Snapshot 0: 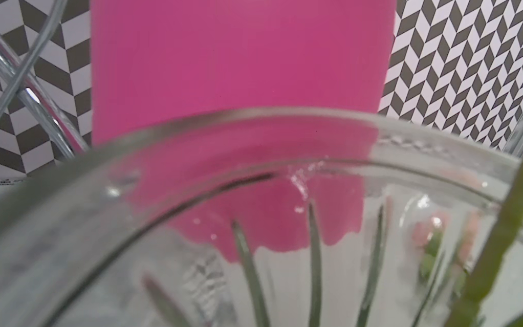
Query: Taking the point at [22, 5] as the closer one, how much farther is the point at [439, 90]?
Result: 19.8 cm
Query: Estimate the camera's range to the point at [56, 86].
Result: 35.1 cm
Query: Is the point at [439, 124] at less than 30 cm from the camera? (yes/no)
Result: no
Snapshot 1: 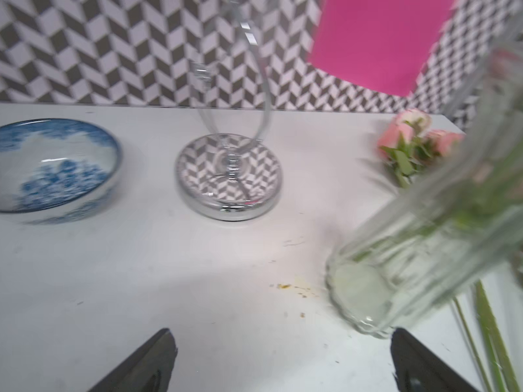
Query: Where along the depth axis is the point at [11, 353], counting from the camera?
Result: 16.6 cm
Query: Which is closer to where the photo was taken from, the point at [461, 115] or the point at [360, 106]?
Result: the point at [360, 106]
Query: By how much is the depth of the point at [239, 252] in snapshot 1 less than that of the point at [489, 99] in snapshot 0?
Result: 30.5 cm
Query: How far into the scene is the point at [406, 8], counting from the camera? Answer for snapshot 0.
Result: 41.4 cm
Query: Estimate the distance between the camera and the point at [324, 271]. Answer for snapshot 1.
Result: 26.4 cm
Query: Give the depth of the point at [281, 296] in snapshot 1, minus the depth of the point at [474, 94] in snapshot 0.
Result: -30.3 cm
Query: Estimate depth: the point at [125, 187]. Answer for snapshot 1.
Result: 27.6 cm
